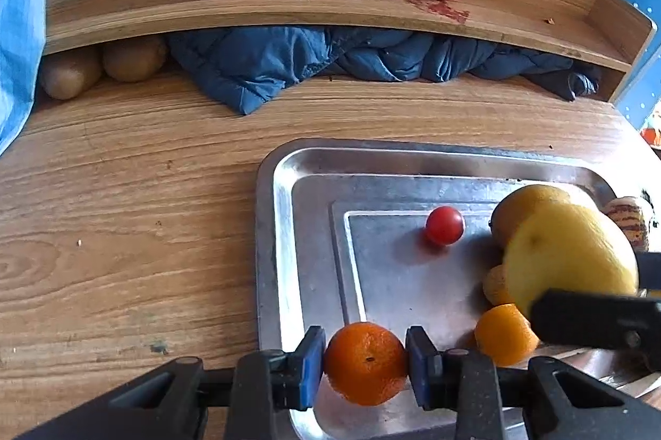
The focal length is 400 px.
[request] Were both items moved onto the same ray from the camera without changing their distances, which would be the occluder, the tomato seen at (445, 224) or the mandarin seen at (366, 362)?
[reply] the mandarin
[request] Counting pixel rows from the top of the image, which of the tomato seen at (445, 224) or the mandarin seen at (366, 362) has the higher row index?
[reply] the mandarin
